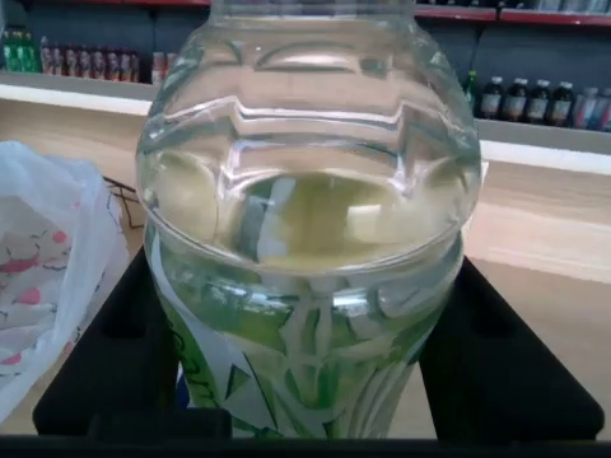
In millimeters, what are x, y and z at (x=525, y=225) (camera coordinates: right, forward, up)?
(260, 521, 4)

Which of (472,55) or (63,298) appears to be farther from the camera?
(472,55)

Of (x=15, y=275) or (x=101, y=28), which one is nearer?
(x=15, y=275)

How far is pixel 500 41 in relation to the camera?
161.9cm

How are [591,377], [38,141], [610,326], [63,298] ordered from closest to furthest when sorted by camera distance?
[63,298]
[591,377]
[610,326]
[38,141]

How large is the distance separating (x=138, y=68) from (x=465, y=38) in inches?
52.63

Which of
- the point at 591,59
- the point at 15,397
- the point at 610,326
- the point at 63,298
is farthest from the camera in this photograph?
the point at 591,59

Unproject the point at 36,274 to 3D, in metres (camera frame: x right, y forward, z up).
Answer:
(-0.282, 0.409, -0.048)

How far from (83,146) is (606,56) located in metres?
1.77

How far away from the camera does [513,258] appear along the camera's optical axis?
54.2 cm

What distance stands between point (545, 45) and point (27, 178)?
178.4cm

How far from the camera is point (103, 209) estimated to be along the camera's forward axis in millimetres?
370

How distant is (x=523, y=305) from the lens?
0.47 meters

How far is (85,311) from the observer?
307mm

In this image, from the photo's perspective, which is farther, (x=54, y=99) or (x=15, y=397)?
(x=54, y=99)

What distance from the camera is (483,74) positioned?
5.589 feet

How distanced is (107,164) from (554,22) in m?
1.54

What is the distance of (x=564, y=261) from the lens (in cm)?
52.9

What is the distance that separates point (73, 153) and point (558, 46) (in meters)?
1.70

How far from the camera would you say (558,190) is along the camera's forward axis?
1.626 feet

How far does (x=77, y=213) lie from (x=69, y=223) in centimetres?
1.6

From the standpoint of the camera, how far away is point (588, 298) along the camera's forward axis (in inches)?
19.44

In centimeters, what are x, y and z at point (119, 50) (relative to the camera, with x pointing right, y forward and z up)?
(-83.1, 177.3, 80.0)
